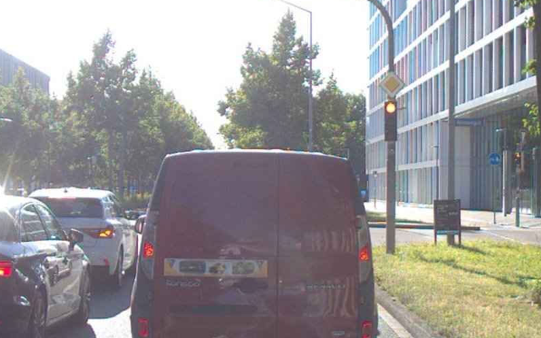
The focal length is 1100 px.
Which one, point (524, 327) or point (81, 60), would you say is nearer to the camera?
point (524, 327)

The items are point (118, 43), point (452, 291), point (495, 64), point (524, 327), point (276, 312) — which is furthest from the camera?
point (118, 43)

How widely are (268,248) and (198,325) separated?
2.25ft

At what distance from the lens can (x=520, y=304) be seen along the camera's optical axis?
44.0 feet

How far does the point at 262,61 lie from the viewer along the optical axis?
68.1m

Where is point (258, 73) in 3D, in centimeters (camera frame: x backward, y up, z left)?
(-6897, 573, 74)

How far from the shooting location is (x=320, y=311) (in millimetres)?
7461

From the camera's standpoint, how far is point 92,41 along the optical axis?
69445 mm

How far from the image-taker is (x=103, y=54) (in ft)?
226

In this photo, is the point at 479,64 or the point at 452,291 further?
the point at 479,64

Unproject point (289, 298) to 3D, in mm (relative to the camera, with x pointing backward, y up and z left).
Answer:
(-7434, -840, -132)

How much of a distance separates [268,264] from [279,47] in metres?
62.1

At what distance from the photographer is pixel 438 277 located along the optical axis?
17101 millimetres

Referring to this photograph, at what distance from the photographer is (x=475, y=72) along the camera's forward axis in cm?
7088

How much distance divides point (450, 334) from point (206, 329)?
4180 mm

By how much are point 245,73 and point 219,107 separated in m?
2.64

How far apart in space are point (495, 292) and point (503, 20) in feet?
162

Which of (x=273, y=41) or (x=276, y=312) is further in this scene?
(x=273, y=41)

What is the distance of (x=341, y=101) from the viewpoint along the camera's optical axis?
66.6 meters

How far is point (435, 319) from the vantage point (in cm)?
1202

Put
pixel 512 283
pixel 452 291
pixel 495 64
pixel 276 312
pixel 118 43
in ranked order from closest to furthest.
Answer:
pixel 276 312
pixel 452 291
pixel 512 283
pixel 495 64
pixel 118 43

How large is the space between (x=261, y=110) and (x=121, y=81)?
9.06 metres

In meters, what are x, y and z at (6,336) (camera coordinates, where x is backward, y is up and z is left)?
(-8.89, -1.30, 2.14)
